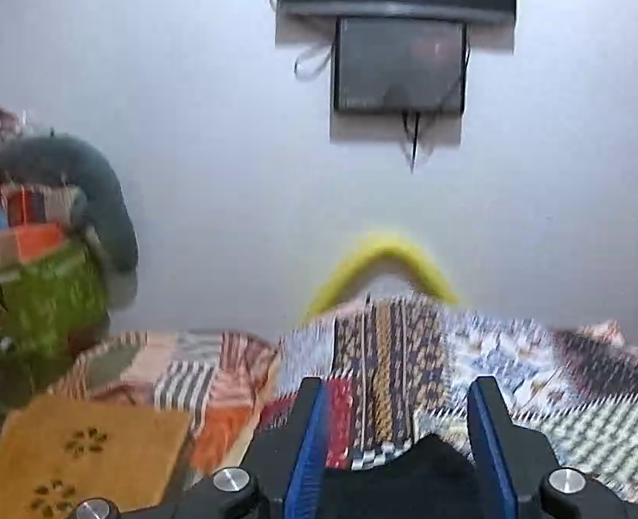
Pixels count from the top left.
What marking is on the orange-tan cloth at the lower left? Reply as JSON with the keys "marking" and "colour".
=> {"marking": "paw-like or floral prints", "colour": "dark brown"}
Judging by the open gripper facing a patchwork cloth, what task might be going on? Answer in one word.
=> Grasping
Now find how far the spot near (630, 431) is from the point at (123, 193). [m] Return JSON.
=> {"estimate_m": 1.59}
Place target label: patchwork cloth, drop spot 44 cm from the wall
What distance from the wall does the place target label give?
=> 44 cm
Which one is more in the foreground, the spot near (630, 431) or the point at (367, 194)? Return JSON.
=> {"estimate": "spot near (630, 431)"}
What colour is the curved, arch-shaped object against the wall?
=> Yellow
